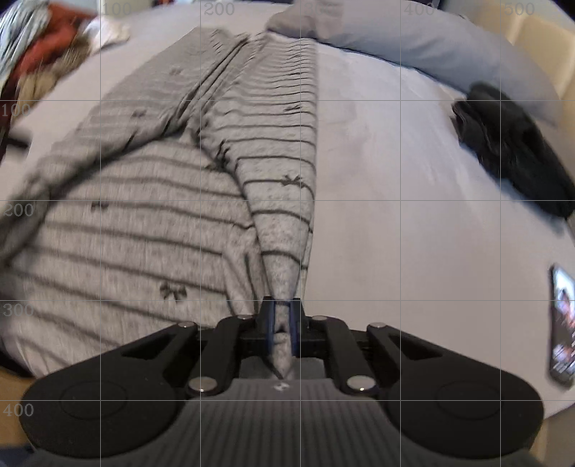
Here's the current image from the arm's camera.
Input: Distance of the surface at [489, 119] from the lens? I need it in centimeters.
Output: 28.9cm from the camera.
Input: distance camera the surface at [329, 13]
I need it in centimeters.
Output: It's about 53.2cm away.
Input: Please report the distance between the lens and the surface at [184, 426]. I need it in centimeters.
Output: I'd say 4.3cm.
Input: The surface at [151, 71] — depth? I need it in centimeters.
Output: I'd say 30.4cm.
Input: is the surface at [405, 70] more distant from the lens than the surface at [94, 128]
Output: yes
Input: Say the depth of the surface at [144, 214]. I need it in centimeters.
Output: It's roughly 19.2cm from the lens.
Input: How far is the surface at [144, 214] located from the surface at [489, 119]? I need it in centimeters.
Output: I get 46.6cm.
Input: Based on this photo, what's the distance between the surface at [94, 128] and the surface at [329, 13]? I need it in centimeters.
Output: approx 68.1cm
